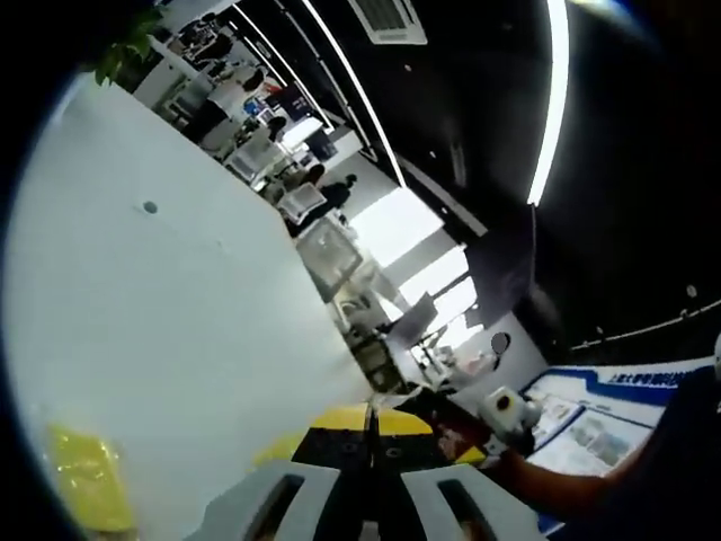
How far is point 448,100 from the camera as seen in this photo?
216.5cm

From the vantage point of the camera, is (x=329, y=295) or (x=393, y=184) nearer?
(x=329, y=295)

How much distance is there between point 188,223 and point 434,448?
59.1 cm

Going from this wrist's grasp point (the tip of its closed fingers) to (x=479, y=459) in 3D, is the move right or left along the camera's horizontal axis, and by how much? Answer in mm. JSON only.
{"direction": "right", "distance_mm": 118}

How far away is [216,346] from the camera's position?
1.039ft

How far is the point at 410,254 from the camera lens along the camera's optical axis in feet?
16.186

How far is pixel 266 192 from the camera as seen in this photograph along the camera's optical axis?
3033 mm

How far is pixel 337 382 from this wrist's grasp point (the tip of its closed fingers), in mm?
512

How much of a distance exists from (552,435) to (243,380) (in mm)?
2502

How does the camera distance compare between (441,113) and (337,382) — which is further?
(441,113)

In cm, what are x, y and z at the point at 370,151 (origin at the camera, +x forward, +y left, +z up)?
(542.0, 7.5, 369.3)

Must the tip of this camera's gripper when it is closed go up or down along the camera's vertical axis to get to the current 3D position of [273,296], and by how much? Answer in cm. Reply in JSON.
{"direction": "up", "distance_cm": 4.2}

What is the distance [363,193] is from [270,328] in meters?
5.713

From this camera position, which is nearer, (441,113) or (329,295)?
(329,295)

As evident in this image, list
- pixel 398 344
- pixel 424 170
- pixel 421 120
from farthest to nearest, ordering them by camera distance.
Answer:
pixel 424 170
pixel 421 120
pixel 398 344

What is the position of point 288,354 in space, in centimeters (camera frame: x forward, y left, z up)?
(49.1, 18.4, -13.3)

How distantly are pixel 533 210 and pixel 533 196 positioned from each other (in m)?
1.381

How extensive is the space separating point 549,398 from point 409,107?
4741 mm

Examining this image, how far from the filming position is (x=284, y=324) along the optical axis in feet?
1.825

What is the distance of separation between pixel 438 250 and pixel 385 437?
5.004 metres

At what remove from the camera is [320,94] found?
182.53 inches

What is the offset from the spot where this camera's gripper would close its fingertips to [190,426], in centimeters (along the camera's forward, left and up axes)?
(6.3, 21.4, -10.8)

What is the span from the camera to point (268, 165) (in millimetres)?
2155

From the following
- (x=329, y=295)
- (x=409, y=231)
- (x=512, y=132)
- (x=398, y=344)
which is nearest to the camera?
(x=398, y=344)

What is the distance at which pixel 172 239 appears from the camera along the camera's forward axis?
13.08 inches

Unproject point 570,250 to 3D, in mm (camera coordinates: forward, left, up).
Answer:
(2104, -2380, 517)

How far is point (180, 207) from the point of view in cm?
39.4
